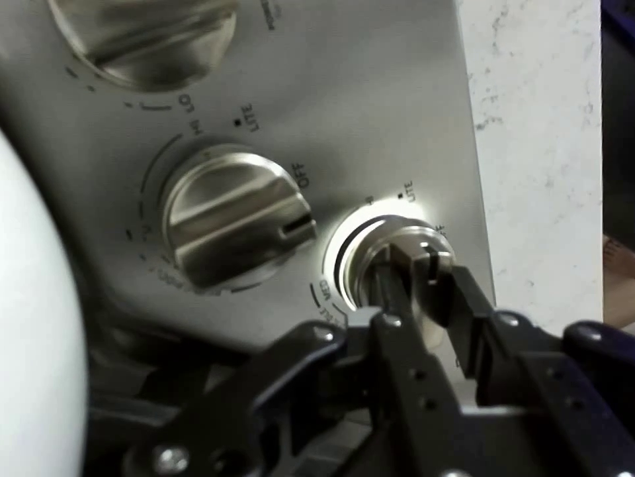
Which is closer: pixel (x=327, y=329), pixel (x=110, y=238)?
pixel (x=327, y=329)
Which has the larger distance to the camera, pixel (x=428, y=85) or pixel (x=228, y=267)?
pixel (x=428, y=85)
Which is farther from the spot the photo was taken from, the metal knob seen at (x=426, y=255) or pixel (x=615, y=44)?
pixel (x=615, y=44)
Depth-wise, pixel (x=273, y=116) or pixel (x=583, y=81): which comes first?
pixel (x=273, y=116)
